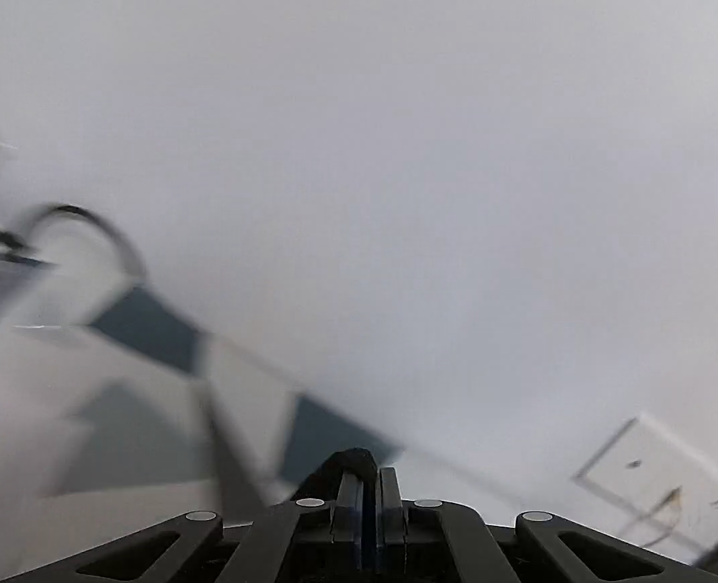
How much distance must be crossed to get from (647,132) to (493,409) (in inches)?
10.51

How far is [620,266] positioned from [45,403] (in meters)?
0.426

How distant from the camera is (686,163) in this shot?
1.039ft

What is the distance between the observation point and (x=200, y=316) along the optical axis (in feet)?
1.364

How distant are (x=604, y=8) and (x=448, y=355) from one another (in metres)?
0.310

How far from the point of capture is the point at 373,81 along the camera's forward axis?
356 mm

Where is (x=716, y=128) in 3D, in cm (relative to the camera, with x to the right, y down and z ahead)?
(26.8, -13.5, 29.9)

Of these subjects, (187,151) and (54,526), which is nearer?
(54,526)

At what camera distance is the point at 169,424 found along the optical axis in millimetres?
309

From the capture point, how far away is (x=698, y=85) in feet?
0.952

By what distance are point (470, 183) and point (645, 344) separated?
198 millimetres

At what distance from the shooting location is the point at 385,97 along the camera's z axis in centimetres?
35.8

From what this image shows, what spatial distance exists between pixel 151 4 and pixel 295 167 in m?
0.212

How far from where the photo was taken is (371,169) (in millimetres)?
383

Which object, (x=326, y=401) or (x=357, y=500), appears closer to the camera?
(x=357, y=500)

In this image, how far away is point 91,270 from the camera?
397 millimetres

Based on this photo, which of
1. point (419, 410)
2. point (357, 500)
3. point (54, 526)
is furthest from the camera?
point (419, 410)

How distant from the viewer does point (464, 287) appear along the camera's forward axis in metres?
0.396

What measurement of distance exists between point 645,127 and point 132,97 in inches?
16.38

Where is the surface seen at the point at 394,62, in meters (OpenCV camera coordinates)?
(0.025, -0.171, 0.347)

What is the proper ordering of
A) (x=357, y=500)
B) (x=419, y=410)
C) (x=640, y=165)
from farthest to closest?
(x=419, y=410), (x=640, y=165), (x=357, y=500)

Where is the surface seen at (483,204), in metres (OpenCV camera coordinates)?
(0.093, -0.068, 0.371)

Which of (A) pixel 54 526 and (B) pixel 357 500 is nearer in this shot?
(B) pixel 357 500
